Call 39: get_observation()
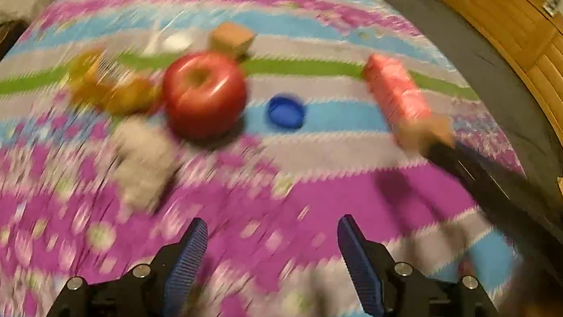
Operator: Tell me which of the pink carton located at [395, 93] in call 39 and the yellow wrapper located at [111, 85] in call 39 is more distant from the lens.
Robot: The pink carton
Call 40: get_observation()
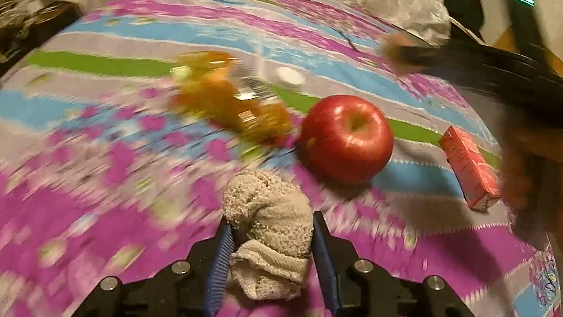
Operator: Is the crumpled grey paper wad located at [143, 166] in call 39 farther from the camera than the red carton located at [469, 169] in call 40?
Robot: No
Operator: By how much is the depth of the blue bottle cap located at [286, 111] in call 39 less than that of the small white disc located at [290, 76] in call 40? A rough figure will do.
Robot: 2 in
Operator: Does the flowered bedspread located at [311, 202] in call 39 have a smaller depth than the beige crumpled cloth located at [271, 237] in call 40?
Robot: No
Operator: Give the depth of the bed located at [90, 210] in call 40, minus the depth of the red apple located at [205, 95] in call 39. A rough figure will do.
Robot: -2 in
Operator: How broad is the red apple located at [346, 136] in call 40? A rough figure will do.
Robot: About 3 in
